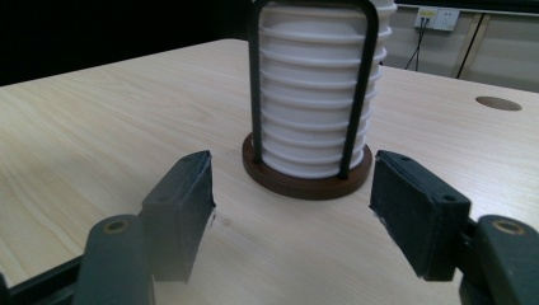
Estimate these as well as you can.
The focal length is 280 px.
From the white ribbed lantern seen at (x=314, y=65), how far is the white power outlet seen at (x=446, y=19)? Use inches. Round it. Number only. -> 58
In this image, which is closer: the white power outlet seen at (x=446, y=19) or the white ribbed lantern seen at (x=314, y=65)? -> white ribbed lantern
